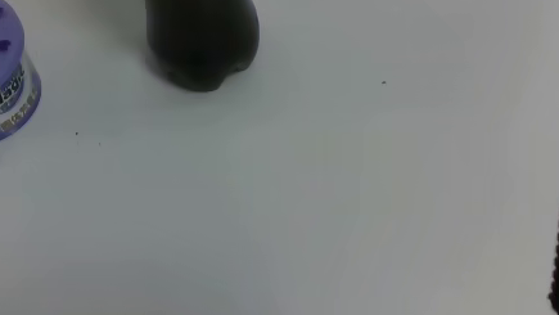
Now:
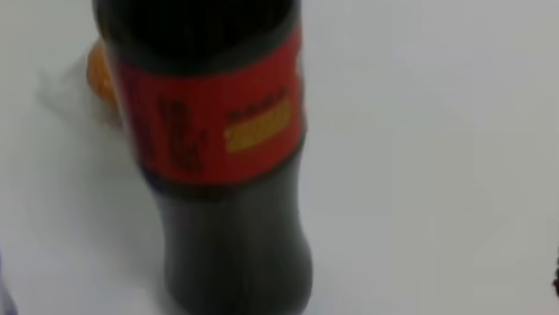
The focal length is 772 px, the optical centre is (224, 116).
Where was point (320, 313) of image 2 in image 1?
[267, 60]
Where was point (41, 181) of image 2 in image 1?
out of view
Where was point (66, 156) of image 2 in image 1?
out of view
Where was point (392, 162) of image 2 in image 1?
out of view
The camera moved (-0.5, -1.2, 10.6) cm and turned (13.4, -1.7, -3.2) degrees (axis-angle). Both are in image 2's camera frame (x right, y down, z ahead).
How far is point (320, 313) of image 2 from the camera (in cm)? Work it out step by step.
Match in image 1: (267, 60)
Lens distortion: small
Without the rotation = (267, 60) rotated by (-13.4, 1.7, 3.2) degrees = (289, 245)
Parallax in y = 245 − 313 = -68 px
Pixels from centre = 245 − 116 = 129 px
Depth = (focal length × move down − pixels from centre × move ahead) / parallax = (772 × (-1.2) − 129 × 10.6) / (-68) = (-926.4 − 1367.4) / (-68) = -2293.8 / (-68) = 33.7 cm
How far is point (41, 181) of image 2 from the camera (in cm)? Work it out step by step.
Match in image 1: out of view, so can't triangulate
Depth ≈ 42.0 cm
